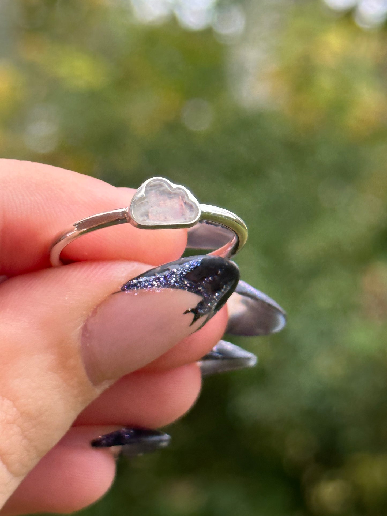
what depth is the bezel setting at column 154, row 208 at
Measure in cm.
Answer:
Roughly 7.4cm.
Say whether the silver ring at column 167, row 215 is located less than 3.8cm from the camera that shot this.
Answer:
No.
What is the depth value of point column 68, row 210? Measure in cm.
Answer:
Roughly 8.2cm.
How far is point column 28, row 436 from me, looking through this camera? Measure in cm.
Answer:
Roughly 7.6cm.
